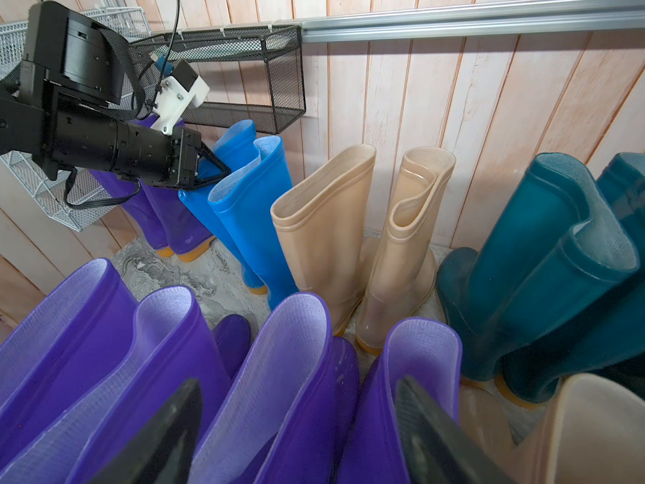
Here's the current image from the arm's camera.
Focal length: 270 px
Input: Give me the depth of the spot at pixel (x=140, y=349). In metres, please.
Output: 0.183 metres.
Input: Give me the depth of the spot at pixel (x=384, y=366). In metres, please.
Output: 0.165 metres.
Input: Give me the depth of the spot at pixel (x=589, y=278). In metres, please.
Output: 0.227 metres.
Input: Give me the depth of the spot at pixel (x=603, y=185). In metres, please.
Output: 0.298 metres.
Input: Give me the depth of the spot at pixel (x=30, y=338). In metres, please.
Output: 0.188 metres.
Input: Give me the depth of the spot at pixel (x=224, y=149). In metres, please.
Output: 0.363 metres.
